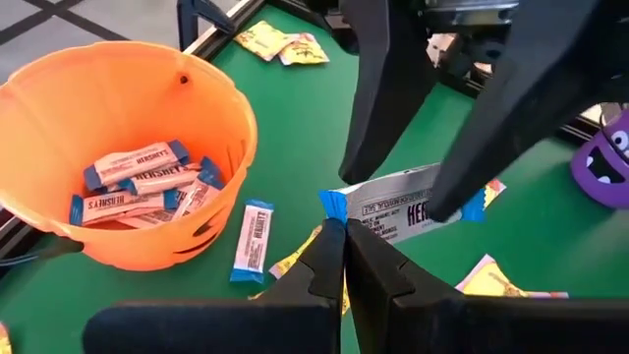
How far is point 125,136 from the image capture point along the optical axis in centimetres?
32.5

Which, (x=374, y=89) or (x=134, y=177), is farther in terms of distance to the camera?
(x=134, y=177)

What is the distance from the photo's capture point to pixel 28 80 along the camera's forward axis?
23.0cm

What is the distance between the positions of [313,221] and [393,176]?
0.851 feet

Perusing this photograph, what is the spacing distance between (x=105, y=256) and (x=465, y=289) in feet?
1.177

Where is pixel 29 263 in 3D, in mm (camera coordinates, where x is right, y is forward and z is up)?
(-255, 280, -73)

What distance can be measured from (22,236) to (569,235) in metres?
0.659

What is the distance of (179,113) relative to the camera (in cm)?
31.6

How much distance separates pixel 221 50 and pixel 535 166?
1.774 feet

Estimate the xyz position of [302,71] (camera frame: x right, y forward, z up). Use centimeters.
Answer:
(-2.3, 50.8, 17.4)

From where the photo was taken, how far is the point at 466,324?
0.036m

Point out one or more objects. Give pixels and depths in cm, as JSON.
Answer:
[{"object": "orange bucket", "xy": [59, 117], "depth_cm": 26.2}, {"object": "white-and-blue bar", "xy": [408, 205], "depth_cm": 12.4}]

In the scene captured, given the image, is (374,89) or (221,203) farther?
(221,203)

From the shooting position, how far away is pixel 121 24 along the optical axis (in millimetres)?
1697

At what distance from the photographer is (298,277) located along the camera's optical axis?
65mm

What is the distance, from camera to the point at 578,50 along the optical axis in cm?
8.7

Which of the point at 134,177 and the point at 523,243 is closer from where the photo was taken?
the point at 134,177

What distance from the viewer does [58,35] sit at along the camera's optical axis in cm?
154.6
